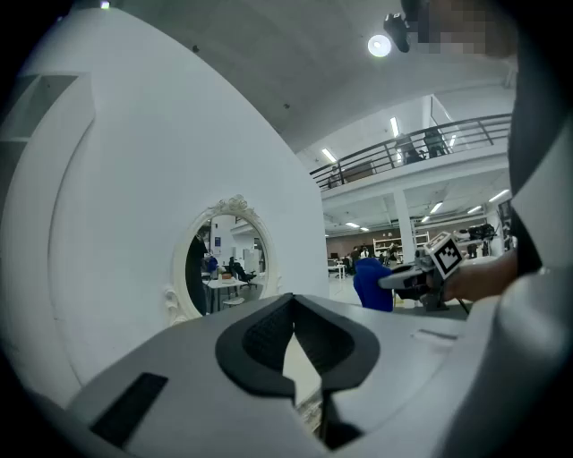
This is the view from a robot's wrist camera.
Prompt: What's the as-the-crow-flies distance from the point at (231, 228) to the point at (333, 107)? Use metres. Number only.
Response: 4.57

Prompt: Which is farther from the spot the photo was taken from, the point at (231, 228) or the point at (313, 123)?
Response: point at (313, 123)

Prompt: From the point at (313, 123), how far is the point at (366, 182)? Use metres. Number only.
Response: 2.71

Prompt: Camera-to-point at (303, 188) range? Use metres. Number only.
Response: 1.28

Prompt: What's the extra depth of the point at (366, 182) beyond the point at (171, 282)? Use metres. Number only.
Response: 2.31

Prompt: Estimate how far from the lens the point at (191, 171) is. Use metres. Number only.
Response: 0.54

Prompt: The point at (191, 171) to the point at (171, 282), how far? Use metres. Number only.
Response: 0.51

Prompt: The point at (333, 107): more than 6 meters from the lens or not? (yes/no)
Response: no

